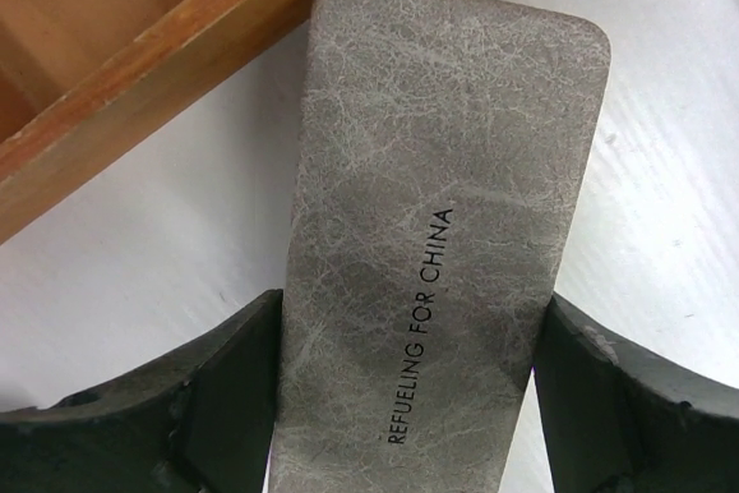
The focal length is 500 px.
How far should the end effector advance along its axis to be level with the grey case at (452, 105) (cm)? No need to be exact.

1 centimeter.

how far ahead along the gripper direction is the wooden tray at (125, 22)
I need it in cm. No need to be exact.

5 centimeters.

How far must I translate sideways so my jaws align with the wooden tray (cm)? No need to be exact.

Left: 8 centimeters.

